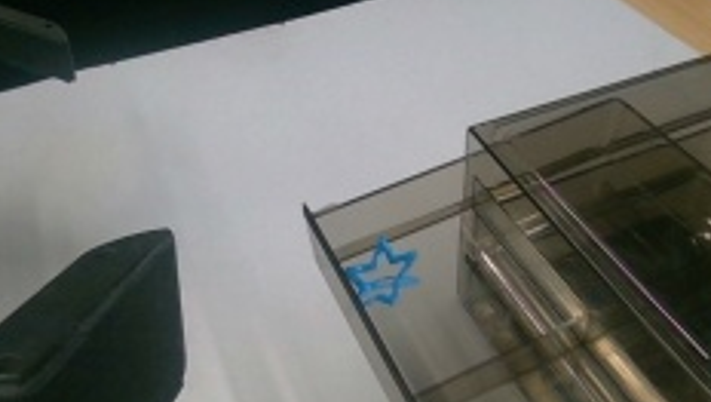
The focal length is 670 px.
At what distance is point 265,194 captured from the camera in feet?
1.26

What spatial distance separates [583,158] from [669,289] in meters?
0.08

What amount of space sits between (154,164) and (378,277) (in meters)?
0.22

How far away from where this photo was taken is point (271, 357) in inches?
12.00

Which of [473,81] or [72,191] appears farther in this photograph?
[473,81]

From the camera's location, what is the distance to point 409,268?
0.832 ft

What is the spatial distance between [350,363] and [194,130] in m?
0.20

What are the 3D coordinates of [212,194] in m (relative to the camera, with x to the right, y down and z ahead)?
(-0.082, -0.003, 0.386)

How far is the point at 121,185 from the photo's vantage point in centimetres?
39.7

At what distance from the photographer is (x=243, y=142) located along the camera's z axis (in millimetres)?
420

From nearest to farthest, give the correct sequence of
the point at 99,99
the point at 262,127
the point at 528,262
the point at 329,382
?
the point at 528,262, the point at 329,382, the point at 262,127, the point at 99,99

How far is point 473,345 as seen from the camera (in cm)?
25.2

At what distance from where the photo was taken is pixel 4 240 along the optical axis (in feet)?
1.22

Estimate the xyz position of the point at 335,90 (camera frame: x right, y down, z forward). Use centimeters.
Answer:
(-1.3, -7.4, 45.5)

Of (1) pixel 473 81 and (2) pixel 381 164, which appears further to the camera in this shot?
(1) pixel 473 81

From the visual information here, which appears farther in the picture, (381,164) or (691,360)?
(381,164)

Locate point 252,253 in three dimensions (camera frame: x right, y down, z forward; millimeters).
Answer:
(-54, 28, 352)

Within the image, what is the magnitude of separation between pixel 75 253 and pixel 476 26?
0.32m

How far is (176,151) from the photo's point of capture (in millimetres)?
418

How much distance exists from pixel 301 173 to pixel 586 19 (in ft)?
0.85

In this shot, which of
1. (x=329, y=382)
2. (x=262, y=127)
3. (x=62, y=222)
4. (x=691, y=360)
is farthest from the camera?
(x=262, y=127)

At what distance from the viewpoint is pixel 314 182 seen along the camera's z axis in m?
0.39

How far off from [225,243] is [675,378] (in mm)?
235
